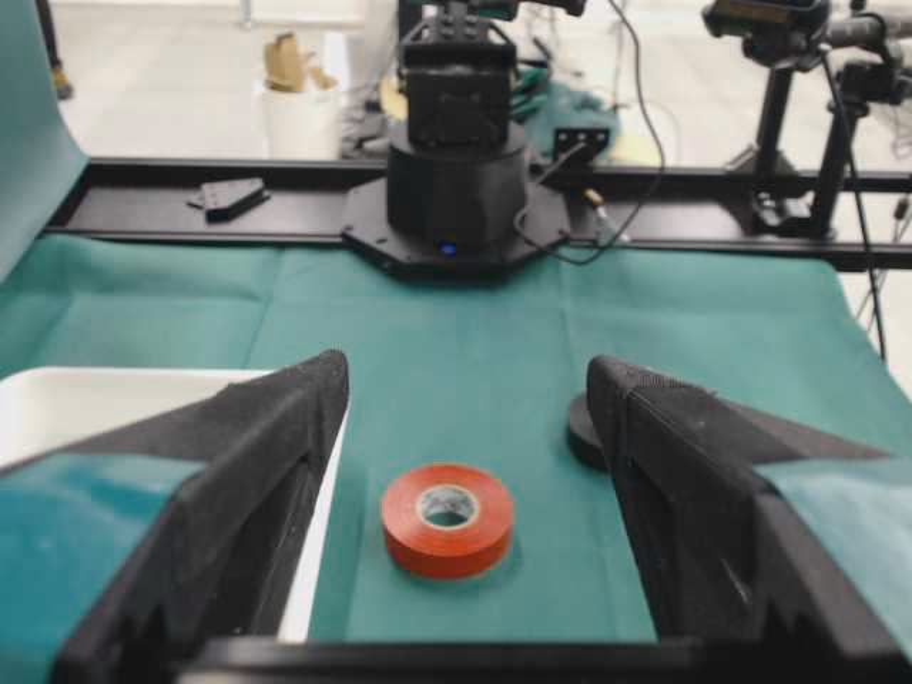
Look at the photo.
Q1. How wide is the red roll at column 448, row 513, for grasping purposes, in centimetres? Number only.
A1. 7.2

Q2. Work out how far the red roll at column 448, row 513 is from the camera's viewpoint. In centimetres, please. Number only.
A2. 53.6

